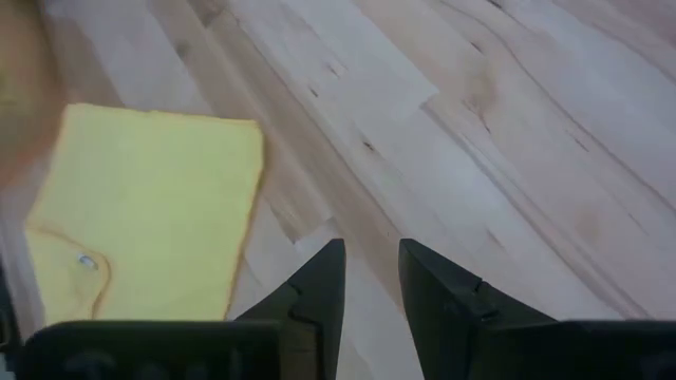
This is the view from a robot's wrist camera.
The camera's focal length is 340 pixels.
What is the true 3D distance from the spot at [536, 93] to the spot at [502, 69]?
0.032 metres
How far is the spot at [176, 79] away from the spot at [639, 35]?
0.414 metres
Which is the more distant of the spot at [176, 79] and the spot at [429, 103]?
the spot at [176, 79]
